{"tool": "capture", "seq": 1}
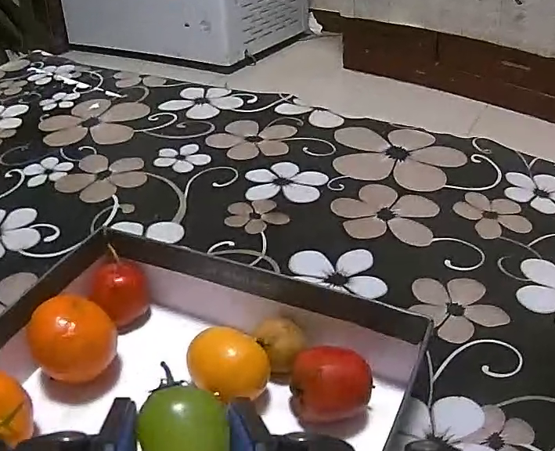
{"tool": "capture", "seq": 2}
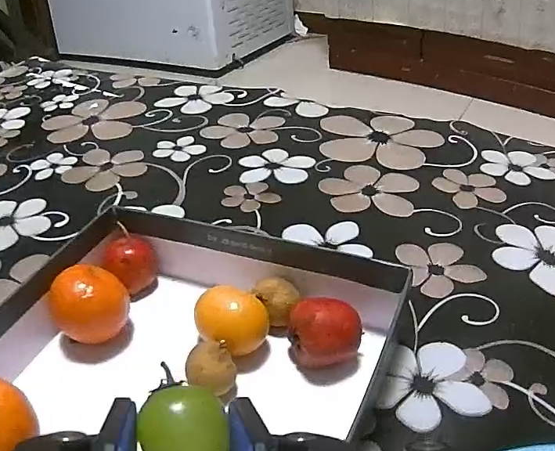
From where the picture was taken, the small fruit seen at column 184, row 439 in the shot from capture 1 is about 128 millimeters away.
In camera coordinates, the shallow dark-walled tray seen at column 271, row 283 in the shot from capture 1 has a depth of 264 millimeters.
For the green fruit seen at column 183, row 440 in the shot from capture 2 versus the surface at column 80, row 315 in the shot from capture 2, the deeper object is the surface at column 80, row 315 in the shot from capture 2.
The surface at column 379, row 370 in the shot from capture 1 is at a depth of 254 millimeters.
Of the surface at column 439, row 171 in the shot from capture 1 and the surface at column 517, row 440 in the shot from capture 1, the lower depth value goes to the surface at column 517, row 440 in the shot from capture 1.
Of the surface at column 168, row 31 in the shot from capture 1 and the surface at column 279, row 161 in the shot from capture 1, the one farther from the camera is the surface at column 168, row 31 in the shot from capture 1.
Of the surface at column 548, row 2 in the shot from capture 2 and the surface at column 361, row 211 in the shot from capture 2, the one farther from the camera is the surface at column 548, row 2 in the shot from capture 2.
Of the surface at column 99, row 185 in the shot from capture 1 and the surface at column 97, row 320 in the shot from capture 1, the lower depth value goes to the surface at column 97, row 320 in the shot from capture 1.
